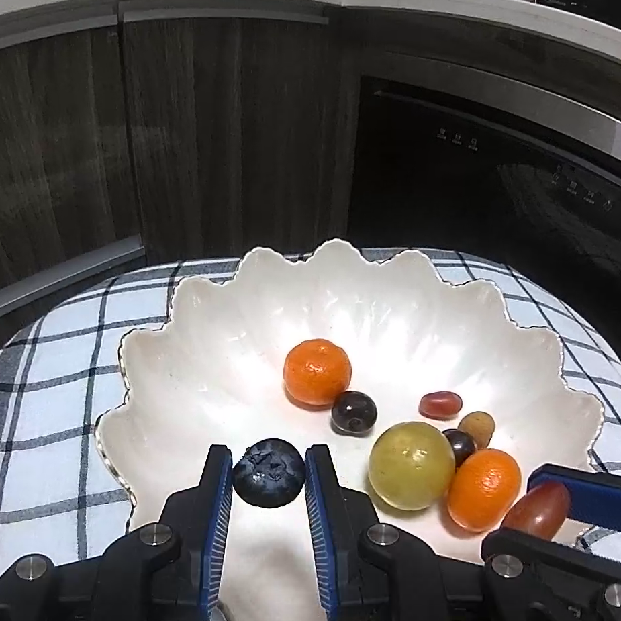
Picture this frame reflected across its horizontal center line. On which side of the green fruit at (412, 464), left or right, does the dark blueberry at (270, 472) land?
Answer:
left
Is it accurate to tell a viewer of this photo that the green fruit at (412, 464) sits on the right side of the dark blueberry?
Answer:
yes
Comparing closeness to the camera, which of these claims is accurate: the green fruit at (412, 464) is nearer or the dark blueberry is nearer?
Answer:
the dark blueberry is nearer
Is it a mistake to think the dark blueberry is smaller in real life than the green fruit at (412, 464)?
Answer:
no
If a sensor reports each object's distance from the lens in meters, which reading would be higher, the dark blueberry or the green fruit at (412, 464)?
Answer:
the green fruit
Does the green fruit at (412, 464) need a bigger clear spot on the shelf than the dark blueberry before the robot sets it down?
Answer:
yes
